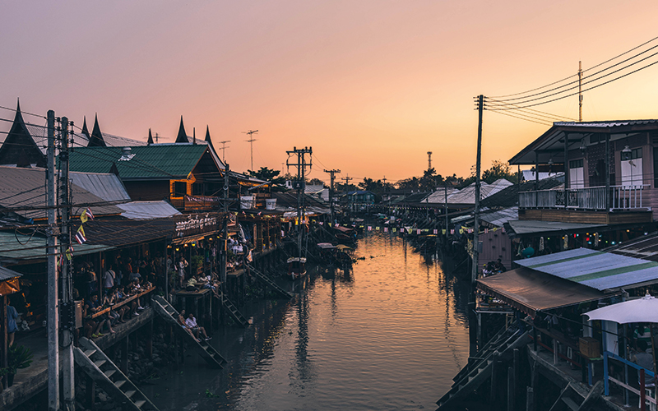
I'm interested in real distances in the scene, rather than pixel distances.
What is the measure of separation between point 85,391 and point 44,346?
195 cm

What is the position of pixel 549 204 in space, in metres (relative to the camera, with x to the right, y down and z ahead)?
(10.41, -0.06, 20.91)

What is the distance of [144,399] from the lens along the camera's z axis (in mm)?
14492

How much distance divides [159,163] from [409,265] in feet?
93.2

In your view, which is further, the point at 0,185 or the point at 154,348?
the point at 154,348

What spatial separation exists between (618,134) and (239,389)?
60.7 feet

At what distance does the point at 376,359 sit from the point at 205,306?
9.57 meters

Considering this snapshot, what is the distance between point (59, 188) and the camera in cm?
1226

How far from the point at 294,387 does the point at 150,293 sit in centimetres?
777

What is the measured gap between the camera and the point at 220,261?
2702cm

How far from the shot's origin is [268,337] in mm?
24438

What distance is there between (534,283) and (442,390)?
6071 mm

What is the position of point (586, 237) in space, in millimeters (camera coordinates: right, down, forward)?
(11028, 1359, 19031)

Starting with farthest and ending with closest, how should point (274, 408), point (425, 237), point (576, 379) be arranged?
1. point (425, 237)
2. point (274, 408)
3. point (576, 379)

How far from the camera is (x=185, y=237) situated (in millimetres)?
22344

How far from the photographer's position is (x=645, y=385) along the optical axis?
946cm

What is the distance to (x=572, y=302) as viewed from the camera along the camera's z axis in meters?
11.4

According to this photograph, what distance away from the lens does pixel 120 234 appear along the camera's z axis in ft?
55.7

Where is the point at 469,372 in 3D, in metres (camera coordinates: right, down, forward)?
(4.95, 5.90, 15.65)

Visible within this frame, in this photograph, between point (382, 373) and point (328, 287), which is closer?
point (382, 373)

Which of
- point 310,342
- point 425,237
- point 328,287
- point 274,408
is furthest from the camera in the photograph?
point 425,237

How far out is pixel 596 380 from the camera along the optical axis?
11.0 m

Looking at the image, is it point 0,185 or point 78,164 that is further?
point 78,164
